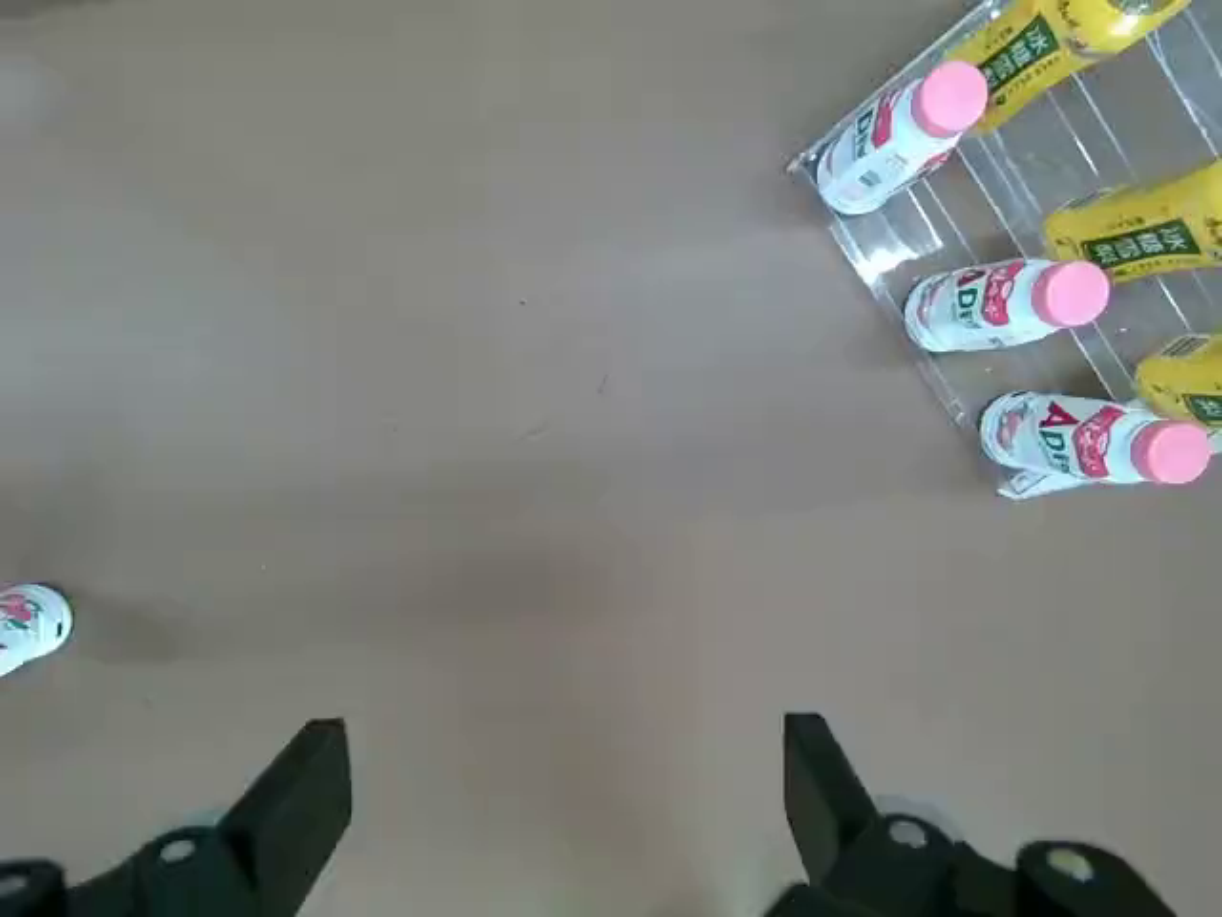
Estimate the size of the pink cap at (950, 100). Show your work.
Actual span ≈ 4.1 cm
Edge pixels: (950, 62), (950, 136)
Span in pixels = 136 − 62 = 74 px
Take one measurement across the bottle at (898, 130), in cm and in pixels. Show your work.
Actual span ≈ 5.9 cm
Edge pixels: (876, 99), (926, 171)
Span in pixels = √((926 − 876)² + (171 − 99)²) = 88 px
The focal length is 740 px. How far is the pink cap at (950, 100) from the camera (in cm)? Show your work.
Depth = focal length × actual span ÷ span in pixels = 740 × 4.1 ÷ 74 = 41.0 cm
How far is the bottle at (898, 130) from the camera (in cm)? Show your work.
Depth = focal length × actual span ÷ span in pixels = 740 × 5.9 ÷ 88 = 49.6 cm
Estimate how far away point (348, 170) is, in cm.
62.2
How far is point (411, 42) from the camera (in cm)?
60.7
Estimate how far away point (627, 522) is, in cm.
66.3
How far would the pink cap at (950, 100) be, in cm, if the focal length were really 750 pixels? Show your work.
Depth = focal length × actual span ÷ span in pixels = 750 × 4.1 ÷ 74 = 41.6 cm
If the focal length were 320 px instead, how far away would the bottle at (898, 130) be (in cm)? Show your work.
Depth = focal length × actual span ÷ span in pixels = 320 × 5.9 ÷ 88 = 21.5 cm
